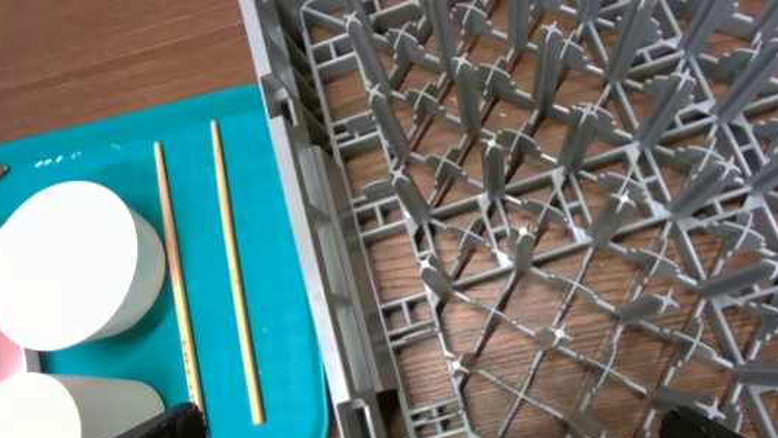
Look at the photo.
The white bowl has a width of 11.9 centimeters.
